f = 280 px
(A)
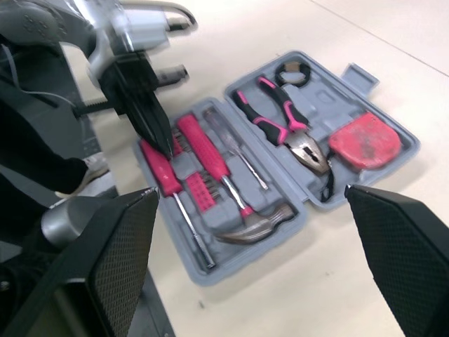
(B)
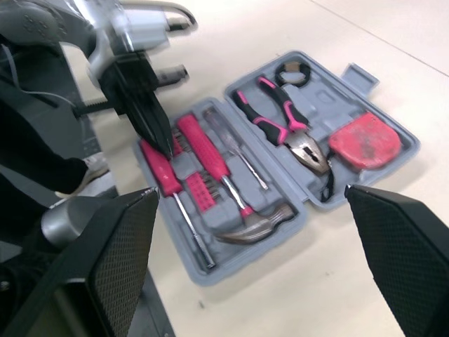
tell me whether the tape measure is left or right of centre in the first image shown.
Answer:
Right
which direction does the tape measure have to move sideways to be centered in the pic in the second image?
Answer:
Left
